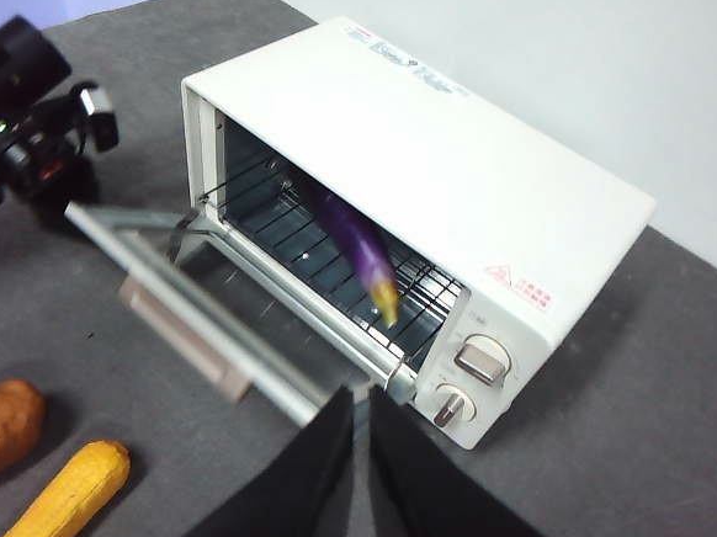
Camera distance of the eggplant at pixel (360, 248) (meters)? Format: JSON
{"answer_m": 0.504}
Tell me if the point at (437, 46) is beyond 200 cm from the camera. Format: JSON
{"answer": false}
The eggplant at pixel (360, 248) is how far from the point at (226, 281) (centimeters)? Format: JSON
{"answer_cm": 16.4}
